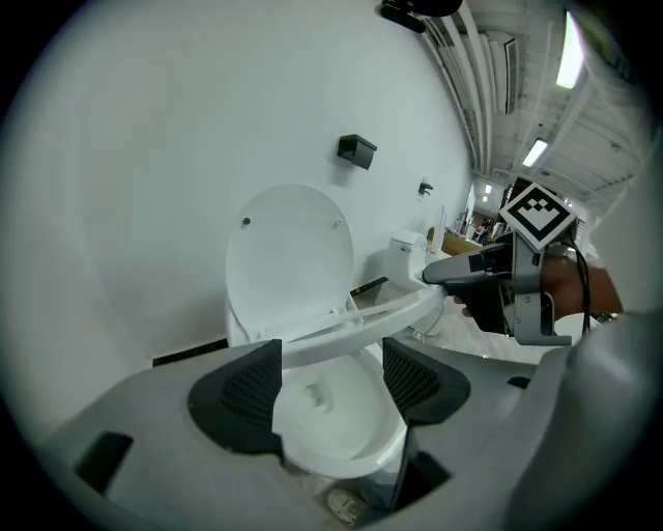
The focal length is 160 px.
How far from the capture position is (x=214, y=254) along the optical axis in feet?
1.713

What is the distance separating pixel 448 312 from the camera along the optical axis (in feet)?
2.895

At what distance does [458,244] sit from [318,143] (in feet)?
7.325

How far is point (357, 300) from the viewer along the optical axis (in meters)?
1.343

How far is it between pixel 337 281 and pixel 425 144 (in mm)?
1609

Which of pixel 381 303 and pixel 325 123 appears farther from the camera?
pixel 381 303

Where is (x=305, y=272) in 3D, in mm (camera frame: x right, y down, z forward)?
(-73, 22, 437)

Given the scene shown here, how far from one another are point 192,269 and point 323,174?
69.2 cm

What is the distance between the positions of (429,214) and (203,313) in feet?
8.098

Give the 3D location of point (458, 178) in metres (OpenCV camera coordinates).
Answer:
(2.556, -1.723, 2.397)

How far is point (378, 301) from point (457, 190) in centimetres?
321.2

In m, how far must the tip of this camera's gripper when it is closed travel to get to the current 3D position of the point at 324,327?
0.378

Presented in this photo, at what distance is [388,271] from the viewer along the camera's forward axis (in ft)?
3.688

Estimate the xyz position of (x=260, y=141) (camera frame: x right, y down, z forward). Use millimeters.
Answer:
(-253, -443, 450)

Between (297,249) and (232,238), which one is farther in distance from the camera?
(297,249)

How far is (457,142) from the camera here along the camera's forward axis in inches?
68.15

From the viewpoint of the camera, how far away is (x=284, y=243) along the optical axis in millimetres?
382

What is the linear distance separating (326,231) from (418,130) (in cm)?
139.3

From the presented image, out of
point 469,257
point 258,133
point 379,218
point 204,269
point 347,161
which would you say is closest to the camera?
point 469,257

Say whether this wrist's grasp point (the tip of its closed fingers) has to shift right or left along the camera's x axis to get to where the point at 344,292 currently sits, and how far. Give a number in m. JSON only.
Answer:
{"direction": "right", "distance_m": 0.037}

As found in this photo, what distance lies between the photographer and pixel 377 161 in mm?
859

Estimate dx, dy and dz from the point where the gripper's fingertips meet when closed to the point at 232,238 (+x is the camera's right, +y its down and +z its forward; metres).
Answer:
(-0.221, -0.111, 0.194)

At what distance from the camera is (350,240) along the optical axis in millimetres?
477

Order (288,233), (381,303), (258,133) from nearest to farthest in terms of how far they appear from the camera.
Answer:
1. (288,233)
2. (258,133)
3. (381,303)

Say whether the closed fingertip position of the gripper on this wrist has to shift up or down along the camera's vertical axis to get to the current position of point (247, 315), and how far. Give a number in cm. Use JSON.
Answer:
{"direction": "down", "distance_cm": 7.6}

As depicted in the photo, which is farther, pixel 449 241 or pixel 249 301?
pixel 449 241

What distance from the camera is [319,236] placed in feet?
1.422
